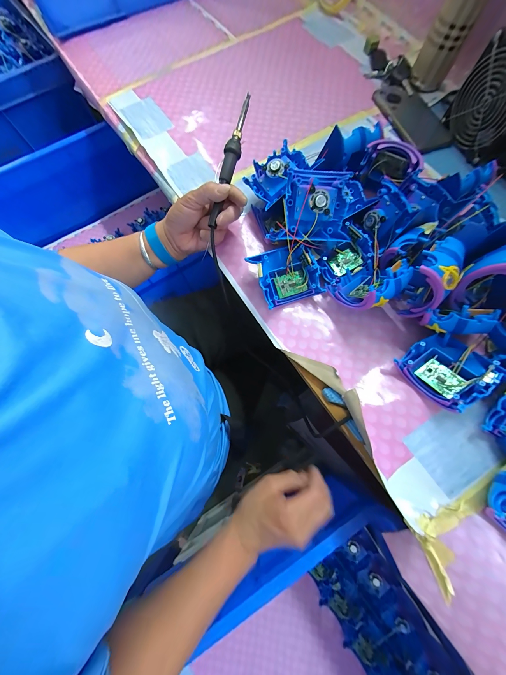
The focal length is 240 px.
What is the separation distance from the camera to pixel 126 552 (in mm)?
169

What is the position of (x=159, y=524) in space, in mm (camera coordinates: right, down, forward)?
(-79, 158, 203)

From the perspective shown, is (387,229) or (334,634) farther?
(334,634)

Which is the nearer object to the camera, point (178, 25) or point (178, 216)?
point (178, 216)

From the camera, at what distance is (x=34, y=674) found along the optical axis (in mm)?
113

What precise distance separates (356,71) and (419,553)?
2.636 feet

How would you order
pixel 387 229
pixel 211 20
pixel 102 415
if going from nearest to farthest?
pixel 102 415 → pixel 387 229 → pixel 211 20

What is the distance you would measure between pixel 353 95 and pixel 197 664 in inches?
47.91

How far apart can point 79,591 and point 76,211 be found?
94.0 centimetres

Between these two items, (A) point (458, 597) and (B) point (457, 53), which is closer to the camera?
(A) point (458, 597)

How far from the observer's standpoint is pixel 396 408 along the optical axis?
0.289m

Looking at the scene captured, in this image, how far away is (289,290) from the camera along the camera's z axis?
0.335 meters

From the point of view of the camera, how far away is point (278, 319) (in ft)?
1.124

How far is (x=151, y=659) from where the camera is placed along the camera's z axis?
0.228 meters

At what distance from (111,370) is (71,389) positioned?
0.042 metres

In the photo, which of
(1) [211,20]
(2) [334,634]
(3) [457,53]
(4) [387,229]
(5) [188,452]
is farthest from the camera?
(1) [211,20]

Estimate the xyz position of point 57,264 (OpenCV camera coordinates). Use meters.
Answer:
(-0.194, -0.072, 0.238)

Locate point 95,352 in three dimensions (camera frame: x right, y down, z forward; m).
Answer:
(-0.134, 0.013, 0.204)

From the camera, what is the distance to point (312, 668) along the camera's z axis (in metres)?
0.503

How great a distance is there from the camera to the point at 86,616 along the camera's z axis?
0.455 feet

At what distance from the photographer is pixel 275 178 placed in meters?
0.338

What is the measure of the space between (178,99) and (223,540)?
0.773 m

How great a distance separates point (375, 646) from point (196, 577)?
519mm
